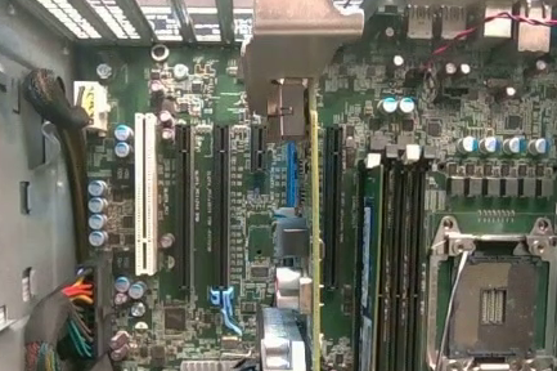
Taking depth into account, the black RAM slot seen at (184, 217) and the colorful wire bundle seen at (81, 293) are 6.5 cm apart.
